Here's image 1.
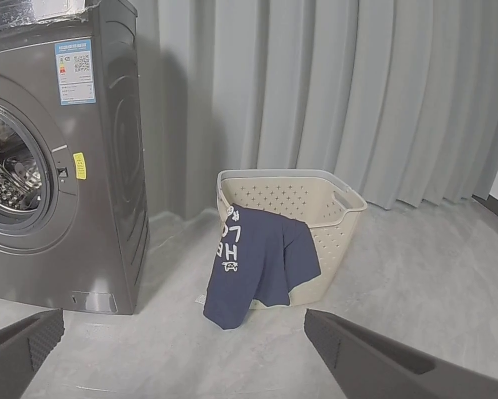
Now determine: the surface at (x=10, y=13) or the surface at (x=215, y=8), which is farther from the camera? the surface at (x=215, y=8)
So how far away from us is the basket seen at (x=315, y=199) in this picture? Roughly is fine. about 36 inches
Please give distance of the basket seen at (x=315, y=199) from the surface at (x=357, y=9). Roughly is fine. about 31 inches
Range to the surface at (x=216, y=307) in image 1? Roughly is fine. about 26 inches
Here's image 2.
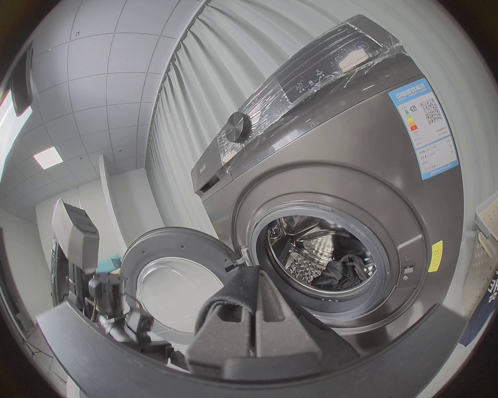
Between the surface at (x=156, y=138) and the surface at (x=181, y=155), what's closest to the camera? the surface at (x=181, y=155)
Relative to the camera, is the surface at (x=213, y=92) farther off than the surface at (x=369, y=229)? yes
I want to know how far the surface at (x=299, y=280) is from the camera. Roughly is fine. about 15 inches
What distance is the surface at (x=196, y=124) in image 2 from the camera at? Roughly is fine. about 45 inches
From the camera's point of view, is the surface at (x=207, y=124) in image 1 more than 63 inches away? no
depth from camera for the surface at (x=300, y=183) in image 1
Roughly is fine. about 35 inches
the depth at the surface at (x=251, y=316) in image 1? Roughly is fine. about 30 inches
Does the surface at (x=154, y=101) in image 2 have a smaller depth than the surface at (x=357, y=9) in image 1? no
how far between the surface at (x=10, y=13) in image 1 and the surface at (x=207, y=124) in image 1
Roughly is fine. about 32 inches
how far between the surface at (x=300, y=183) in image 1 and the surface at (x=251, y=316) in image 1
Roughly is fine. about 18 inches
